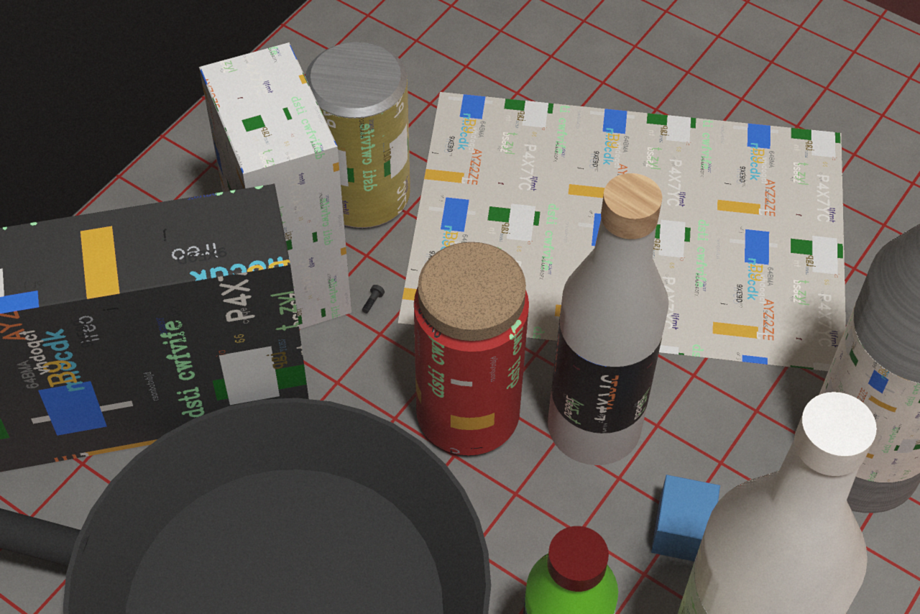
Tell me the distance from the camera to the bottle @ (610, 330). Answer in centimetres.
Answer:
82.4 cm
Where along the depth axis is the block @ (683, 516), counting from the camera? Answer in centimetres.
Answer:
88.8 cm
Tell me the distance from the camera to the jar @ (470, 347). Answer in centimetres.
Answer:
84.0 cm
Relative to the camera, is the can @ (366, 128) nearer than the point at (842, 1)? Return a boolean.
Answer:
true
How far into the scene is the point at (697, 429), counting from the camera? Answer in centimetres.
Answer:
95.8 cm
Report the depth value at the point at (388, 450). Answer in centimetres.
Answer:
91.1 cm
Of the two, the point at (578, 19) and the point at (337, 455), which is closest to the camera?
Answer:
the point at (337, 455)
